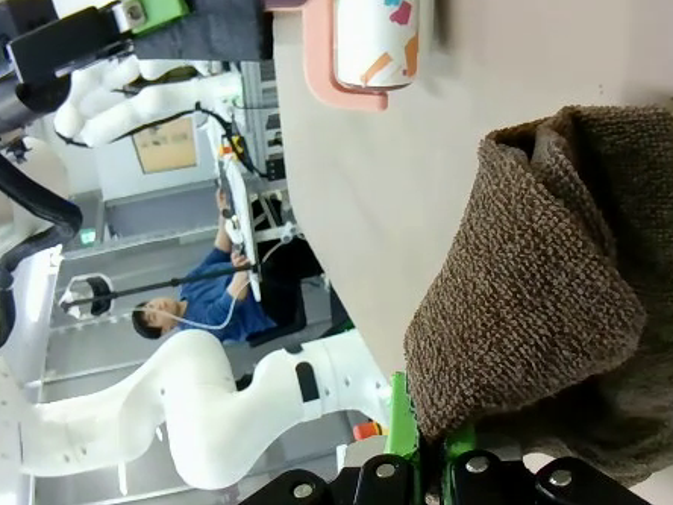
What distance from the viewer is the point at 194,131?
2840 mm

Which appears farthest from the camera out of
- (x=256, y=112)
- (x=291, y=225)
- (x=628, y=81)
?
(x=291, y=225)

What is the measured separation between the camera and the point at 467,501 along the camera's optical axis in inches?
3.49

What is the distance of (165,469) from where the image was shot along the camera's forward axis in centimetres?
320.1

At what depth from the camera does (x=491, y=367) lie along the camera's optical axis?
11.2cm

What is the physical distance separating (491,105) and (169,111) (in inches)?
73.70

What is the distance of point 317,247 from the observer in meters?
0.725

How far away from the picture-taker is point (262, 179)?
7.139 ft

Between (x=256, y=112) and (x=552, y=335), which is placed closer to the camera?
(x=552, y=335)

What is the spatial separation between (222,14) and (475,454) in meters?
0.263

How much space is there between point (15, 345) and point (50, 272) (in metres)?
1.151

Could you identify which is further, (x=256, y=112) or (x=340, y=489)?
(x=256, y=112)

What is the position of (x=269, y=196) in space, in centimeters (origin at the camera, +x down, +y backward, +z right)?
(-24.9, -243.6, -29.9)

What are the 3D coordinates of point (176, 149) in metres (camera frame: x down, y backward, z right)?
(-0.561, -2.889, -0.869)

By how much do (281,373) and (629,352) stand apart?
0.667m

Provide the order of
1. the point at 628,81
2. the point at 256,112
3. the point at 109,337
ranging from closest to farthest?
the point at 628,81 → the point at 256,112 → the point at 109,337

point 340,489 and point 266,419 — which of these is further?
point 266,419

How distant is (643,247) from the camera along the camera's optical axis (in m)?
0.128

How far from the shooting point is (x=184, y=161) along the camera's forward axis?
299.6 centimetres

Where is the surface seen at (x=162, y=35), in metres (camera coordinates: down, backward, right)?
(-0.124, -0.290, -0.099)

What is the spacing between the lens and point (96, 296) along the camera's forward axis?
205.2 centimetres

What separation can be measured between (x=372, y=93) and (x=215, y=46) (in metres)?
0.092

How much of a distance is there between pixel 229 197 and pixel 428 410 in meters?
2.519
